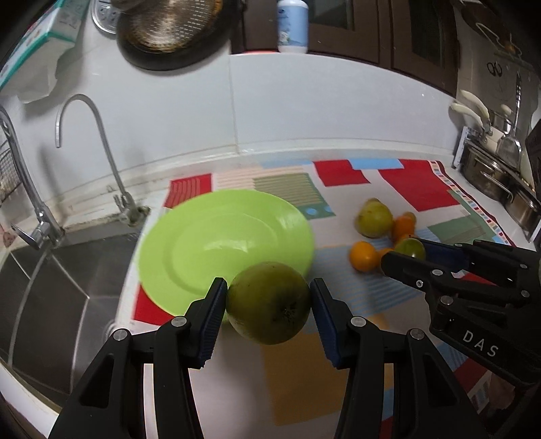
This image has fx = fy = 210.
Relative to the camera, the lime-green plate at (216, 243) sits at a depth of 26 centimetres.
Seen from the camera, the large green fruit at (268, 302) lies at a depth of 10 centimetres.
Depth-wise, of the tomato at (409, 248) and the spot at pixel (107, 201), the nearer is the tomato at (409, 248).
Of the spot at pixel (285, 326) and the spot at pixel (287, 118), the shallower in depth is the spot at pixel (285, 326).
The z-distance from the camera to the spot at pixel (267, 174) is 39 centimetres.
